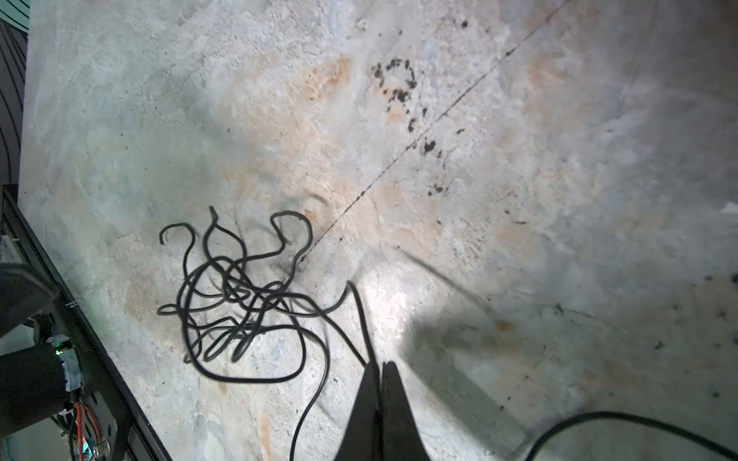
The point at [358, 58] closer than the point at [83, 407]? (Y/N)
Y
Distance, the point at [125, 65] to the point at [191, 296]? Measure in mm.
About 175 mm
Quick sanity check: the knot more than 67 mm out from the camera? (Y/N)
If it isn't there, say 'absent'.
Y
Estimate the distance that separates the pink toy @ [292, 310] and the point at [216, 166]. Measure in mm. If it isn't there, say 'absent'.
absent
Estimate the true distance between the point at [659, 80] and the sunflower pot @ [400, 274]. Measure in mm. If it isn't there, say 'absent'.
absent
